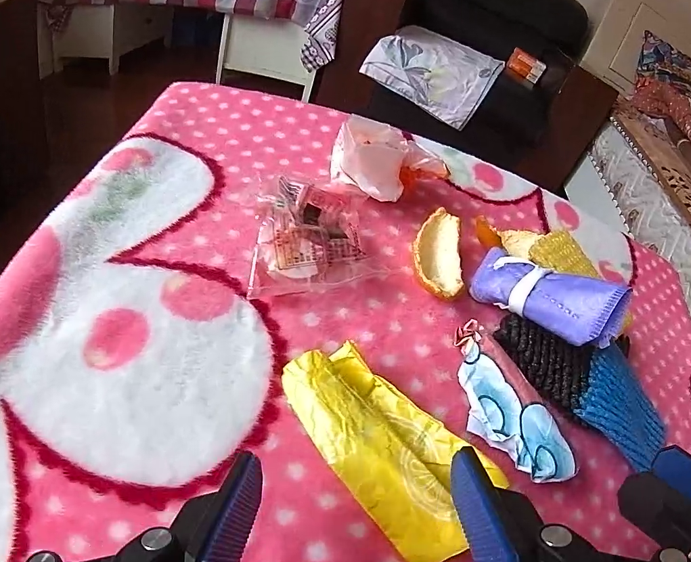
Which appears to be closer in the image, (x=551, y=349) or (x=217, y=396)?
(x=217, y=396)

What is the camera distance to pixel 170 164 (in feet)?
0.837

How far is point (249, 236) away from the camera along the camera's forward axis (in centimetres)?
22.8

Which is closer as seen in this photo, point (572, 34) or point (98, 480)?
point (98, 480)

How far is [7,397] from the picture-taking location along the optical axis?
13.0 cm

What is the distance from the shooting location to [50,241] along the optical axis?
184mm

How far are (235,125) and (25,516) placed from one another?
0.944 feet

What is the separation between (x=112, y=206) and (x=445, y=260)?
0.201 meters

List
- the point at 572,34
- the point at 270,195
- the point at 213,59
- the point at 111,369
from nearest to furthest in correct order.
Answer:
the point at 111,369, the point at 270,195, the point at 572,34, the point at 213,59

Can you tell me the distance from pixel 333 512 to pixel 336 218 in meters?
0.167

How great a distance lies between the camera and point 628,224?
36.69 inches

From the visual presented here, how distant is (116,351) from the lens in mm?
162

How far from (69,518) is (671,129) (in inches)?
72.26

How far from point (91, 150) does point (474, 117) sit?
121.8 cm

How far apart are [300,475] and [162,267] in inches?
4.89

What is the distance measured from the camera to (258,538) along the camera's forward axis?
0.416 ft

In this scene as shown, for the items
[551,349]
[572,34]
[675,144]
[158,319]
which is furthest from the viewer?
[572,34]

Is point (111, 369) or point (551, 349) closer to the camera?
point (111, 369)

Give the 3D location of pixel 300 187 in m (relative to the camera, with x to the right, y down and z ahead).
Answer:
(-0.026, -0.056, 0.244)

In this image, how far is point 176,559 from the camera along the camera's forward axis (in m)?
0.065

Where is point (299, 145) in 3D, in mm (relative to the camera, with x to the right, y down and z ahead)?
(-35, -103, 302)

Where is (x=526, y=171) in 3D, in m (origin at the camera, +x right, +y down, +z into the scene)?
(0.638, -0.413, 1.368)

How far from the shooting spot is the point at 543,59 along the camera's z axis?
1.409 m
